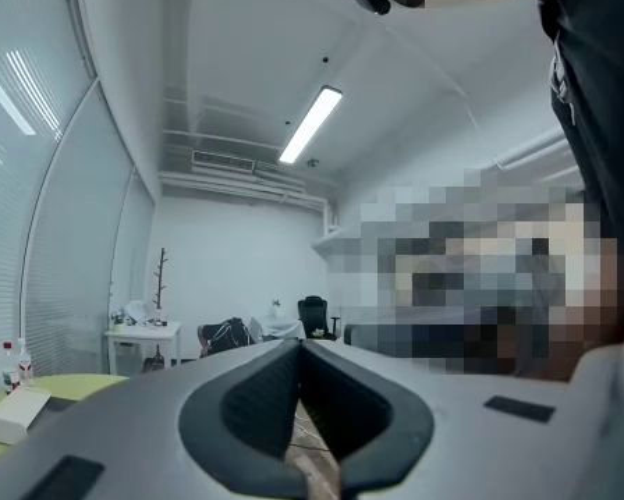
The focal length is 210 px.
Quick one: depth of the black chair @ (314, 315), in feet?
12.3 feet

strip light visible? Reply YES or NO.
YES

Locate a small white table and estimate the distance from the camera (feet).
(139, 334), 4.9 feet

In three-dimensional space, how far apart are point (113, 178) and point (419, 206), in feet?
10.3 feet

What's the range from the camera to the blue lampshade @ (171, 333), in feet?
Not visible

